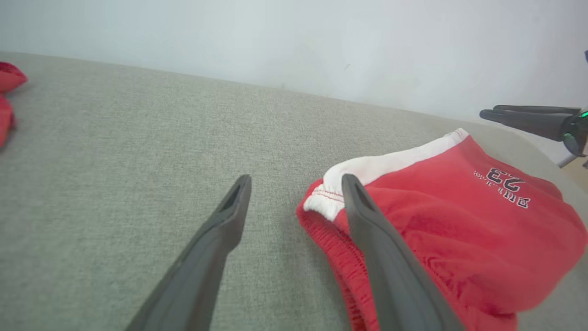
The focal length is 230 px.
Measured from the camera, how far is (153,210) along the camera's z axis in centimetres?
13.6

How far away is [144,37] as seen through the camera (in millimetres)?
349

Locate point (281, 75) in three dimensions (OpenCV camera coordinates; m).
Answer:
(-0.025, -0.200, 0.442)

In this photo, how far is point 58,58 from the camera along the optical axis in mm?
226

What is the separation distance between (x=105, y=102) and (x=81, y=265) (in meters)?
0.150

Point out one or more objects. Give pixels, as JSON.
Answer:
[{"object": "shorts", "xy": [459, 220]}]

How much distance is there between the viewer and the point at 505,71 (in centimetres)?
52.7

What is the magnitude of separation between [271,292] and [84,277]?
95mm

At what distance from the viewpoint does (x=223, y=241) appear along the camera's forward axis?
76 millimetres

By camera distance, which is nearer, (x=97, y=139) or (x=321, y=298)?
(x=321, y=298)

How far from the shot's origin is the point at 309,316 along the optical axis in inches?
4.80

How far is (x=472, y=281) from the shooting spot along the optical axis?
129mm

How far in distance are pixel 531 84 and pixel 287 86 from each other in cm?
66.9

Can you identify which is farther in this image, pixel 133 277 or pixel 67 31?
pixel 67 31

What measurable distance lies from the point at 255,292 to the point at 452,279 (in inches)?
4.58

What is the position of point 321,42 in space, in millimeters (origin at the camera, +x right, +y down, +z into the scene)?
(51, -249, 410)

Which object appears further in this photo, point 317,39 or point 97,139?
point 317,39

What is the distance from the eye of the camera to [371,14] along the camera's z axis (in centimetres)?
39.0
